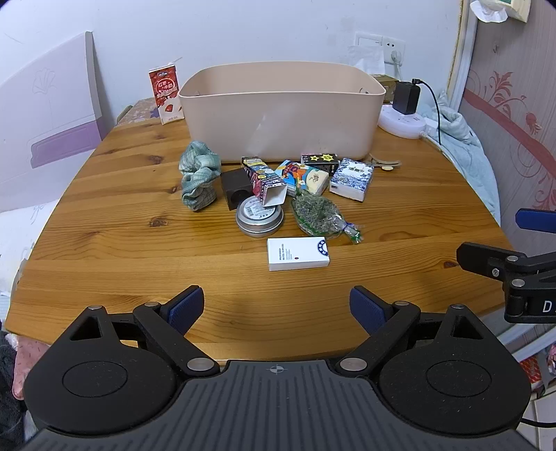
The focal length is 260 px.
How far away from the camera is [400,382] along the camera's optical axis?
50 mm

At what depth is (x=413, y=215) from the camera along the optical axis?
0.304 metres

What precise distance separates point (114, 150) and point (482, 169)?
935mm

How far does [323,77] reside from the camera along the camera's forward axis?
436 millimetres

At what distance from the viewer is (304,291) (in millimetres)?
237

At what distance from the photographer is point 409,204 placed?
318 mm

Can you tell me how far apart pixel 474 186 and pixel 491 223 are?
14.19 inches

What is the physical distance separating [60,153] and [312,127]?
2.713 ft

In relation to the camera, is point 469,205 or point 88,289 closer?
point 88,289

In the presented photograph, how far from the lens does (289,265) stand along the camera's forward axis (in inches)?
9.72

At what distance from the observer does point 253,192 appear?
0.302 m

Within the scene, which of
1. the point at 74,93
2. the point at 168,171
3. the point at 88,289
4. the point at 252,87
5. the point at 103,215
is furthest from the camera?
the point at 74,93

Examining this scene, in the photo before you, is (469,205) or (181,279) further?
(469,205)

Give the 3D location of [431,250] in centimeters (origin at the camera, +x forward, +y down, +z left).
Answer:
(26.5, 2.6, -17.9)

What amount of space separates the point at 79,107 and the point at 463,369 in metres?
0.902

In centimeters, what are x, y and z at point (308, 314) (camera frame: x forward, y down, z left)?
(22.2, 7.6, -2.8)

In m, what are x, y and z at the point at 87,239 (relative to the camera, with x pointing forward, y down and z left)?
(0.282, 0.015, 0.258)

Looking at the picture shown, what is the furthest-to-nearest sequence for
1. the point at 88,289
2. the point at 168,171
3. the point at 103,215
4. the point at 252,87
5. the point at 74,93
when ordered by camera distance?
1. the point at 74,93
2. the point at 252,87
3. the point at 168,171
4. the point at 103,215
5. the point at 88,289

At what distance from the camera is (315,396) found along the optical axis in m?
0.050

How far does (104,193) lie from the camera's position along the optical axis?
347 millimetres

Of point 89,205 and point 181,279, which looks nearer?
point 181,279

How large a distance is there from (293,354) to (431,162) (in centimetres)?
39.5

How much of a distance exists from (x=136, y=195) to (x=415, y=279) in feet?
1.248
